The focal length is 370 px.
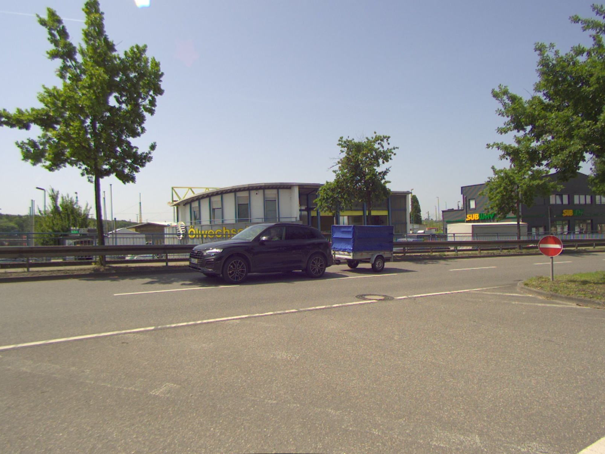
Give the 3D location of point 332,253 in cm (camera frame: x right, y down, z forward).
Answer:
(98, 83, 1230)

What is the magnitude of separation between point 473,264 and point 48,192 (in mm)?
31454

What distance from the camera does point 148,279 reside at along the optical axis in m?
10.2

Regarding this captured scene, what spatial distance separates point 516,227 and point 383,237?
15.2 meters

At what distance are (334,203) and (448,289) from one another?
11.0 meters

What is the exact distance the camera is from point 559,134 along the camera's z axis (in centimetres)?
1021

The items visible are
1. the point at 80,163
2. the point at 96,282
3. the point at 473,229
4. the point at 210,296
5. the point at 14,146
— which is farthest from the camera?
the point at 473,229

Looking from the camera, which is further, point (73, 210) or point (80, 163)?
point (73, 210)

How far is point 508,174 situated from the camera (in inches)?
963

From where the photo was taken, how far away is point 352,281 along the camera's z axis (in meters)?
10.3

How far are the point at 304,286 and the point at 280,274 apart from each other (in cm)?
227

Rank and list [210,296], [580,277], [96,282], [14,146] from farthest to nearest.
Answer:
1. [580,277]
2. [14,146]
3. [96,282]
4. [210,296]

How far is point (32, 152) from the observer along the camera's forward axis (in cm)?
1037

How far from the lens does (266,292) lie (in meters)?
8.74

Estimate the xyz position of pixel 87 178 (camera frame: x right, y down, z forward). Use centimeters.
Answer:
(-712, -154, 1206)

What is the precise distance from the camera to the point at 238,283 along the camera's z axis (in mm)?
9666

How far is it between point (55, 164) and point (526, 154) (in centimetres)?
1461

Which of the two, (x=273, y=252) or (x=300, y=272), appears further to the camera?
(x=300, y=272)

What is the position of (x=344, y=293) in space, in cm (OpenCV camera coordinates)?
(97, 148, 861)

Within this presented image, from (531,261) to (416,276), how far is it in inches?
351

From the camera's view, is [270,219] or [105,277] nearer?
[105,277]

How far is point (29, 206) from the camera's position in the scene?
23.8 m

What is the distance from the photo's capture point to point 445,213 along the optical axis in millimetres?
49529
